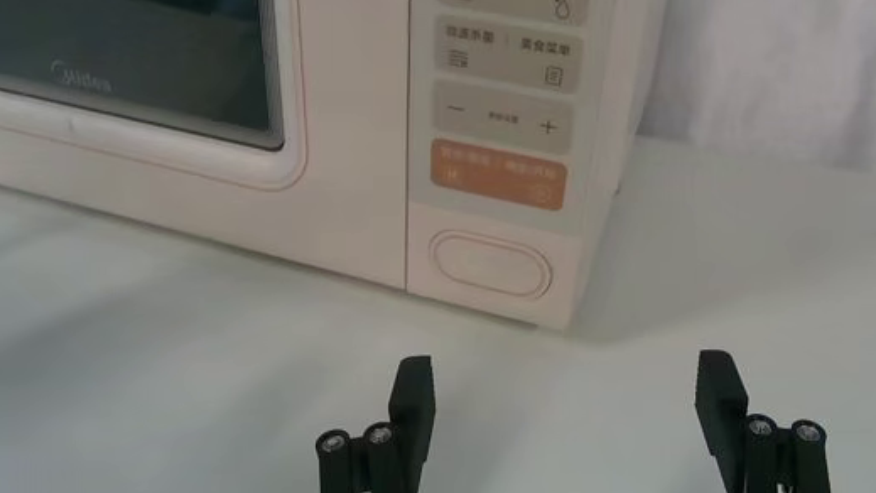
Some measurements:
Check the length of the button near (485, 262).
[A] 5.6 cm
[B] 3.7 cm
[A]
